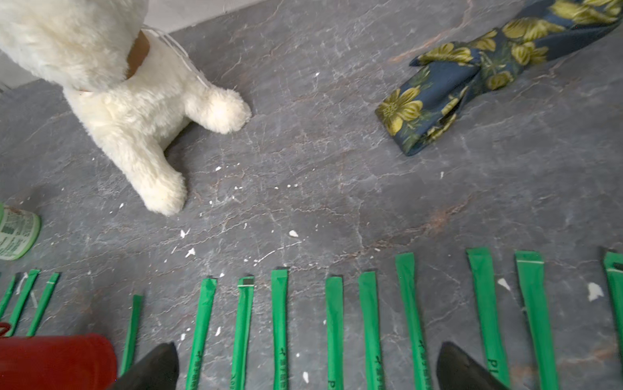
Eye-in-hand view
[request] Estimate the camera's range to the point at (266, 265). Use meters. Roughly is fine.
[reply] The distance between the lens and the point at (266, 265) is 0.24 m.
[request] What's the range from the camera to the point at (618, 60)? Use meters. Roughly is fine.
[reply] The point at (618, 60) lies at roughly 0.22 m from the camera.
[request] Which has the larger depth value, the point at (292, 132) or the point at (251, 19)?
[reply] Between the point at (292, 132) and the point at (251, 19), the one lying at greater depth is the point at (251, 19).
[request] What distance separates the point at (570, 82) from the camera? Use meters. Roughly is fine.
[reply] Along the camera's viewing axis, the point at (570, 82) is 0.22 m out.
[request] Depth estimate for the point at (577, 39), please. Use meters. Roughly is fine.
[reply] Measured from the camera, the point at (577, 39) is 0.20 m away.
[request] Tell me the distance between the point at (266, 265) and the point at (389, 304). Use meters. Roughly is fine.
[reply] The actual distance between the point at (266, 265) and the point at (389, 304) is close to 0.11 m.
